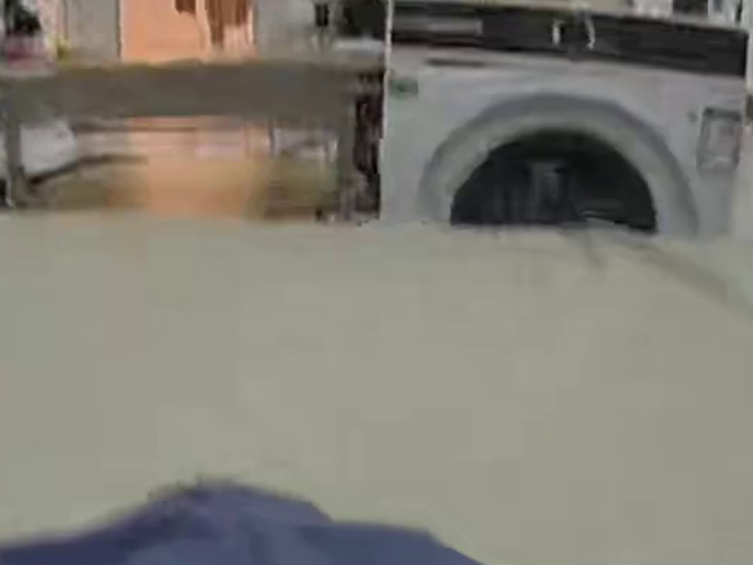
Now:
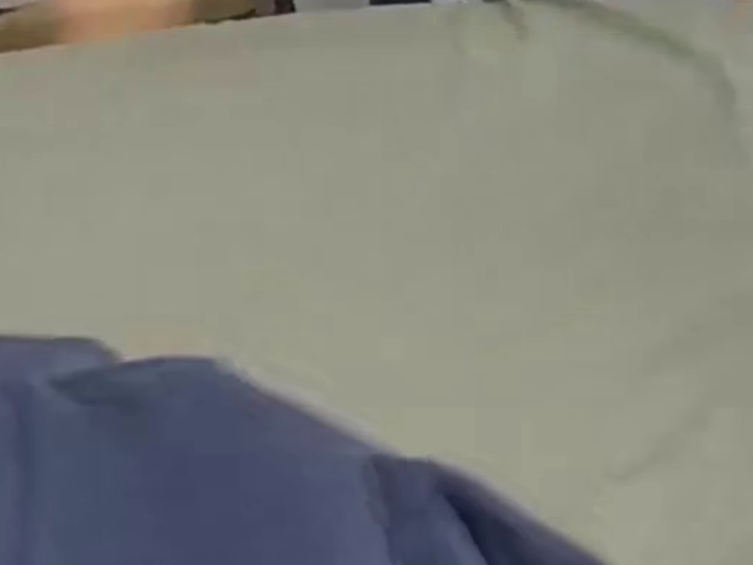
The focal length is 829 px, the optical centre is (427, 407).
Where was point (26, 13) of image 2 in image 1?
[114, 166]
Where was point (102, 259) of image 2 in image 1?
[263, 424]
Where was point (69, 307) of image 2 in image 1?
[239, 461]
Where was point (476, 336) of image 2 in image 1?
[589, 527]
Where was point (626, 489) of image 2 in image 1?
out of view
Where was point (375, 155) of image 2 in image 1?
[491, 367]
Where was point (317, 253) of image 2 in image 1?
[452, 446]
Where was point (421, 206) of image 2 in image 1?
[534, 416]
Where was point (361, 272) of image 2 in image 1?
[491, 466]
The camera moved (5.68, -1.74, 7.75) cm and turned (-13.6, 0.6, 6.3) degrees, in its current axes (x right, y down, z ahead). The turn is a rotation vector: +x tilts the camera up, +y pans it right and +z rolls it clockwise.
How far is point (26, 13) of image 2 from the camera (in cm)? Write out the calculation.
Match in image 1: (114, 166)
Lens distortion: too large to triangulate
Depth: about 163.3 cm
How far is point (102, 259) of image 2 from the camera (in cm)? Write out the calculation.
Match in image 1: (263, 424)
Lens distortion: too large to triangulate
Depth: about 38.9 cm
